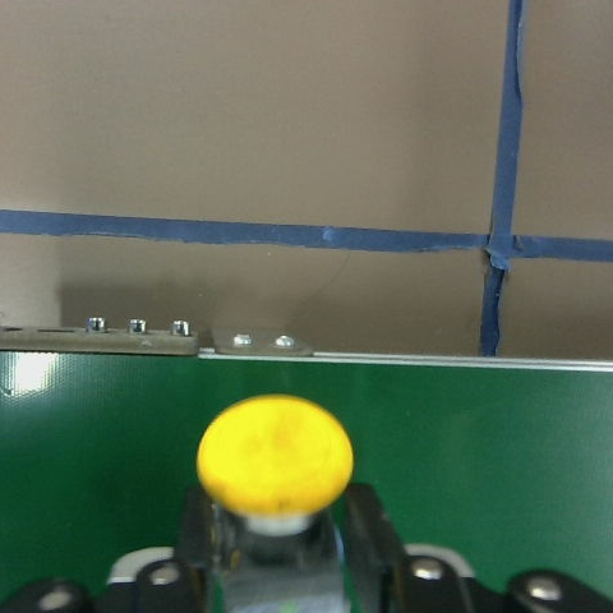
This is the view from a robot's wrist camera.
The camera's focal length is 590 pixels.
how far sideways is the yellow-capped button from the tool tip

Close to 0.1 cm left.

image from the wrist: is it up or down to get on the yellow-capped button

It's up.

